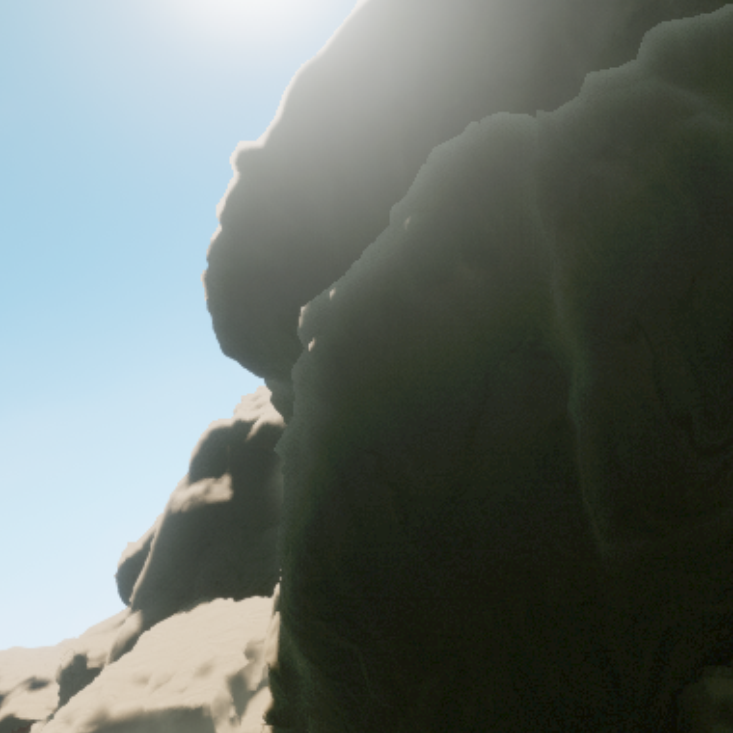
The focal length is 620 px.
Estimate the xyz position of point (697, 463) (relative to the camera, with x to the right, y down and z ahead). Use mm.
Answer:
(6614, 1850, 13397)

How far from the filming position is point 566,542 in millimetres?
15795

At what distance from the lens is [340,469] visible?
656 inches

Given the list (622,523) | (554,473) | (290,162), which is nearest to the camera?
(622,523)

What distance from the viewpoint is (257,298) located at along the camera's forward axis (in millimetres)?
42610

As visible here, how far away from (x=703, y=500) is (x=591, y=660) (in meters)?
5.25

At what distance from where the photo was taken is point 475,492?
16.2m

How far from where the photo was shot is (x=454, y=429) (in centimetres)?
1596

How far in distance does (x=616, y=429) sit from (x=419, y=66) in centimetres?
2494

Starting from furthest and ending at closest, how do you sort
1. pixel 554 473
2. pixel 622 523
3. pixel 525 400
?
pixel 525 400
pixel 554 473
pixel 622 523

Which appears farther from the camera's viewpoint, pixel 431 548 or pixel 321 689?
pixel 321 689

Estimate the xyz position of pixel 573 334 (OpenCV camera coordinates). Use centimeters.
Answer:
(448, -80, 1395)

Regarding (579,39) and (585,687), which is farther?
(579,39)

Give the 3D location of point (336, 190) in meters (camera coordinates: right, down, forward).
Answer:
(-1.97, -11.27, 37.80)

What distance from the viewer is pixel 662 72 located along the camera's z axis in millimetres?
16855

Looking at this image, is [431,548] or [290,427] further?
[290,427]

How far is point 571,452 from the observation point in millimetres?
15633

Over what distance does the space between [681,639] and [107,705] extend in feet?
243

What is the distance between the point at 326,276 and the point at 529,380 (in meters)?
24.5

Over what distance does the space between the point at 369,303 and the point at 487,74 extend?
73.8 ft

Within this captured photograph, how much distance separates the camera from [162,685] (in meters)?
73.0

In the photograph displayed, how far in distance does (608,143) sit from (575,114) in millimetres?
1162

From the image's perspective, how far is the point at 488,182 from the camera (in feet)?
52.4
